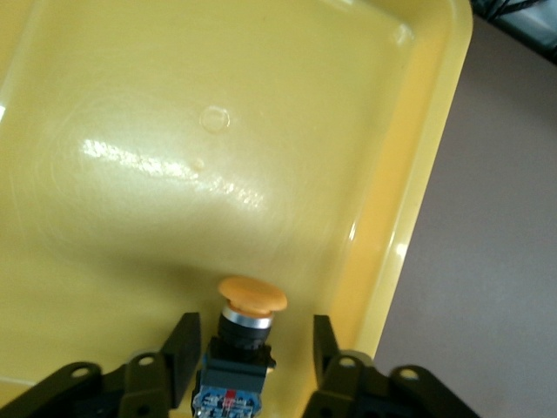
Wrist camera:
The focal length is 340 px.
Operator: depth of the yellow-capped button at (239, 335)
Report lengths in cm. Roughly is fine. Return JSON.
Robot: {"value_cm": 18}
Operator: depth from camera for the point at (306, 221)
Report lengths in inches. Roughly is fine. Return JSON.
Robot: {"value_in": 9}
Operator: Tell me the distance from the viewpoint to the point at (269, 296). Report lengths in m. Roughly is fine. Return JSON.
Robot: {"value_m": 0.18}
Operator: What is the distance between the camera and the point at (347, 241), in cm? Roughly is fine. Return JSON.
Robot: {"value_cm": 22}
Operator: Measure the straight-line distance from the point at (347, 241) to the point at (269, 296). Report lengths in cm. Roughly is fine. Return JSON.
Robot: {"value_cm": 7}
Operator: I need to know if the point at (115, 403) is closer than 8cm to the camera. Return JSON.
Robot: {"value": false}
